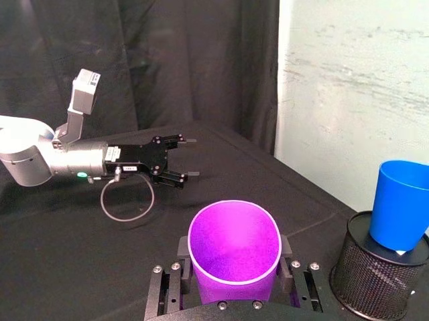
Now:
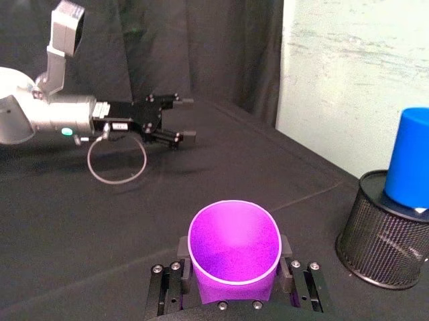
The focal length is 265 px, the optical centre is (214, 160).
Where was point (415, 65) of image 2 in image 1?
[403, 96]
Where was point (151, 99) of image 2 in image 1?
[158, 141]
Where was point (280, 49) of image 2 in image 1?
[277, 75]
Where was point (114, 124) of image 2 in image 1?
[124, 167]
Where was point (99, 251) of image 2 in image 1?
[113, 288]
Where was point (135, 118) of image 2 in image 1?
[143, 160]
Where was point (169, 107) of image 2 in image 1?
[174, 147]
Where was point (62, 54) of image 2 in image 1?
[81, 113]
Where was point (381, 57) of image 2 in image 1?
[372, 88]
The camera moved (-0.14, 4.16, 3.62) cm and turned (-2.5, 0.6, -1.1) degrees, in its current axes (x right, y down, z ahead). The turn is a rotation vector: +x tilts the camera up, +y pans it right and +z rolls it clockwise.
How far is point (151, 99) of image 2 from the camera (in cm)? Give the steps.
Same point in image 1: (158, 141)
Lens distortion: small
Corrected for the turn = (158, 141) rotated by (2.5, -0.6, 1.1) degrees = (155, 128)
Disparity in y = 128 − 99 = 29 px
Pixels from centre = 128 − 160 = -32 px
Depth = (focal length × move down − pixels from centre × move ahead) ÷ disparity = (265 × 4.16 − (-32) × 3.62) ÷ 29 = (1102.4 − (-115.84)) ÷ 29 = 1218.24 ÷ 29 = 42.0 cm
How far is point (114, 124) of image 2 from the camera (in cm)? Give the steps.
Same point in image 1: (124, 167)
Lens distortion: small
Corrected for the turn = (124, 167) rotated by (2.5, -0.6, 1.1) degrees = (121, 154)
Disparity in y = 154 − 124 = 30 px
Pixels from centre = 154 − 160 = -6 px
Depth = (focal length × move down − pixels from centre × move ahead) ÷ disparity = (265 × 4.16 − (-6) × 3.62) ÷ 30 = (1102.4 − (-21.72)) ÷ 30 = 1124.12 ÷ 30 = 37.5 cm
